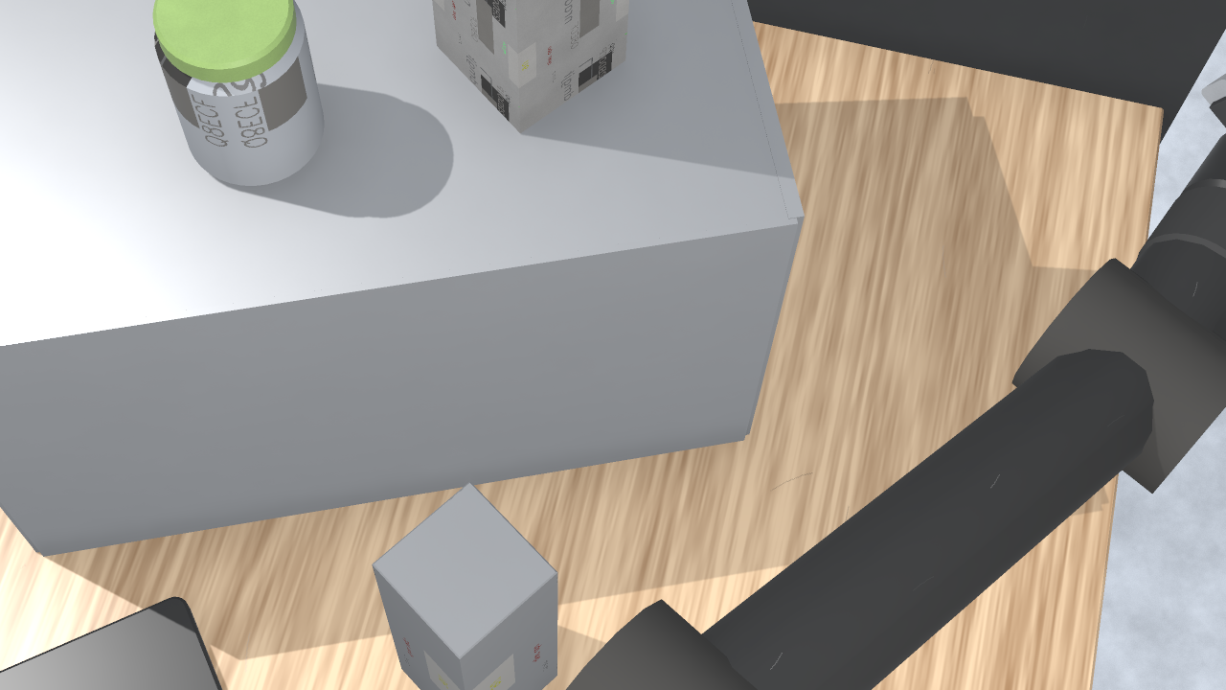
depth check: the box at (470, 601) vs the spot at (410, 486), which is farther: the spot at (410, 486)
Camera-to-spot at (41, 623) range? 112.4 cm
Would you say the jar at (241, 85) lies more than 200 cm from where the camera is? nope
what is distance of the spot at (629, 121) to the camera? 95.1 cm
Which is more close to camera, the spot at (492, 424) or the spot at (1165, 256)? the spot at (1165, 256)
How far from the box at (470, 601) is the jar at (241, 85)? 28.3 cm
